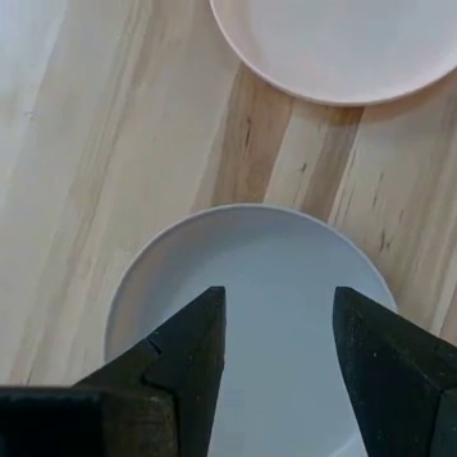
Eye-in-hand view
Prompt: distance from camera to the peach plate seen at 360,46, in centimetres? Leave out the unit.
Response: 26.9

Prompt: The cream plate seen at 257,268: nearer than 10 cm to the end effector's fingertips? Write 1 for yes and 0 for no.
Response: 0

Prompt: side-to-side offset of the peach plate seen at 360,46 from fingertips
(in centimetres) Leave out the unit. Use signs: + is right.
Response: +6.3

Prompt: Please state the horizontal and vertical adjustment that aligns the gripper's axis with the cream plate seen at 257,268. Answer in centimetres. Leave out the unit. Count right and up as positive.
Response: (-0.4, -5.9)

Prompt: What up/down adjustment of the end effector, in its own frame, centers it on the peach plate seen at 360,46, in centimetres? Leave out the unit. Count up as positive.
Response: +7.8

